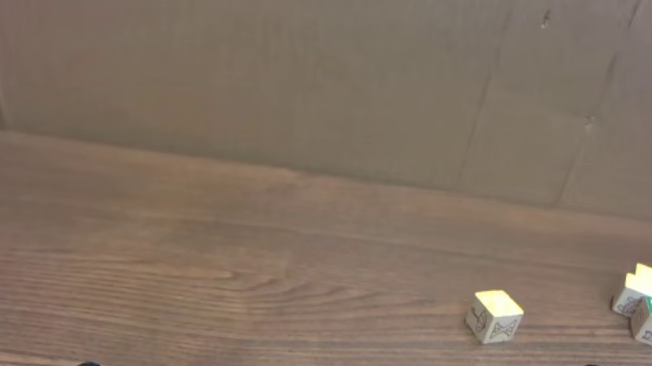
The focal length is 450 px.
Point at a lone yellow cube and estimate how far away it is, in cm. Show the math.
Location: (495, 314)
Edge pixels: (480, 342), (505, 292)
Size in pixels = √((505 - 480)² + (342 - 292)²) = 56 px
Actual size ≈ 4.6 cm
Depth = focal length · actual size / size in pixels = 450 · 4.6 / 56 = 37.0 cm
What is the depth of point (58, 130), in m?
0.628
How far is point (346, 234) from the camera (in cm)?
48.7
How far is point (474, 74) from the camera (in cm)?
54.8
